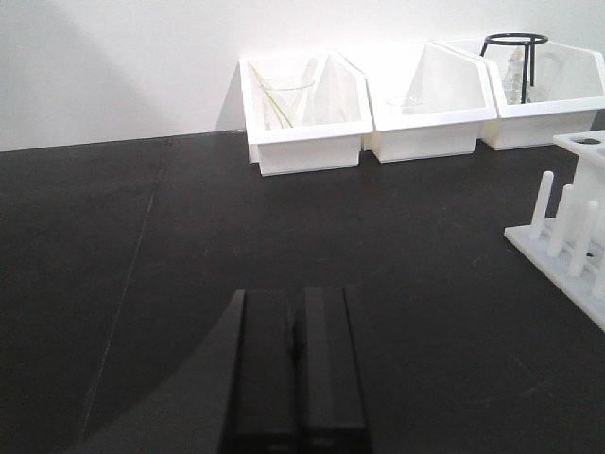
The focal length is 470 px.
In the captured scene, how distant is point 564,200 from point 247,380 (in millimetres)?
376

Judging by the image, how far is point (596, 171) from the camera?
374 millimetres

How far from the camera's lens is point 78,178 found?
0.648 m

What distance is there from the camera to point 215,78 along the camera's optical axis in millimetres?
755

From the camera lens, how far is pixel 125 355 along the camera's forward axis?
348mm

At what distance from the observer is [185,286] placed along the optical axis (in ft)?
1.374

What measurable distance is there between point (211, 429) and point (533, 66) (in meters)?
0.724

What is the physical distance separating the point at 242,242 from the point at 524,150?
415mm

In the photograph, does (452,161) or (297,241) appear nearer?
(297,241)

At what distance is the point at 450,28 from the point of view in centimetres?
76.5

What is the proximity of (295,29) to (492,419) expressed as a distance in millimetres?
620

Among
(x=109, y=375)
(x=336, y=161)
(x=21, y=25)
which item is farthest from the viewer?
(x=21, y=25)

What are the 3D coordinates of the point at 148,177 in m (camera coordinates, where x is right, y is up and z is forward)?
(-0.195, 0.042, 0.638)

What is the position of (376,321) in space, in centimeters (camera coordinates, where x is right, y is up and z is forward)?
(6.6, -8.8, 36.3)

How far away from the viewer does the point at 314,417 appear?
0.073 m

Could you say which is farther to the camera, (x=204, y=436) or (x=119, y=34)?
(x=119, y=34)

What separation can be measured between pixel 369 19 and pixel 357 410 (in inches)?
29.65

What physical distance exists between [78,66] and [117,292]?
0.458 metres

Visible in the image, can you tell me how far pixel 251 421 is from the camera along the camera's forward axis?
75mm

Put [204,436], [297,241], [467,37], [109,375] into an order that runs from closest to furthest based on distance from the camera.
[204,436] → [109,375] → [297,241] → [467,37]

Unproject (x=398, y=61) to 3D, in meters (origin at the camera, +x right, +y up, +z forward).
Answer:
(0.175, 0.240, 0.770)

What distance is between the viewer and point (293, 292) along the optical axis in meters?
0.400

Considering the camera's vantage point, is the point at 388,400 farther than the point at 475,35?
No
